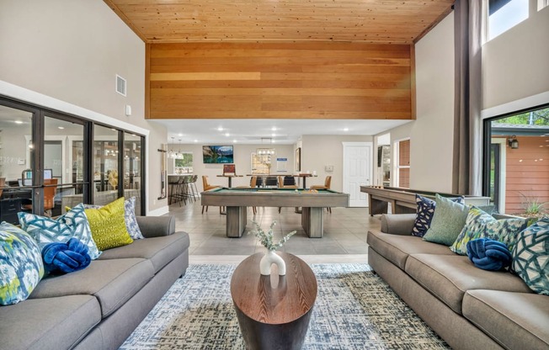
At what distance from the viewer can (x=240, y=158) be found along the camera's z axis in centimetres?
1152

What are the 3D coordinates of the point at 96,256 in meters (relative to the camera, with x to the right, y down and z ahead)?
(-1.50, 0.69, 1.95)

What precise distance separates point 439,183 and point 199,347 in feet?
16.2

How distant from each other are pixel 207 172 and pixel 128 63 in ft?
23.1

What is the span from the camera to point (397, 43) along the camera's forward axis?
5.33 m

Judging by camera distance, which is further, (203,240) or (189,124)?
(189,124)

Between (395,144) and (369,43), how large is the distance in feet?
8.80

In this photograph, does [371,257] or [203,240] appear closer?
[371,257]

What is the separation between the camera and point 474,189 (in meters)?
3.64

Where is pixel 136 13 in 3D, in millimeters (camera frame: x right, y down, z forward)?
(-2600, -3062, 4355)

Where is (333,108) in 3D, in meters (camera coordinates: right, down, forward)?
(1.37, -1.55, 5.39)

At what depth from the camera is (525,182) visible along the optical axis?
3.24m

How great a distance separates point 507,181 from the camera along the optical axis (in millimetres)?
3473

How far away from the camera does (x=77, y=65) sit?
349 centimetres

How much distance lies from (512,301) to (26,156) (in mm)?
4740

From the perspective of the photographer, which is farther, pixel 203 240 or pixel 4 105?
pixel 203 240

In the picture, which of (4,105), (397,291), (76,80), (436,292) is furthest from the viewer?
(76,80)

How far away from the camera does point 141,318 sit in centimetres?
179

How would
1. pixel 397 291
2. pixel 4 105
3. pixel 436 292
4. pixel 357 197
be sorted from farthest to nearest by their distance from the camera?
pixel 357 197 → pixel 4 105 → pixel 397 291 → pixel 436 292

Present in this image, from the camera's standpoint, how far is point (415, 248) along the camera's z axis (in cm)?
223

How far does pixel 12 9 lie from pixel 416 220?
5168mm

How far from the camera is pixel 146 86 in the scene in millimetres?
5348

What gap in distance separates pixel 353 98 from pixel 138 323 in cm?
547
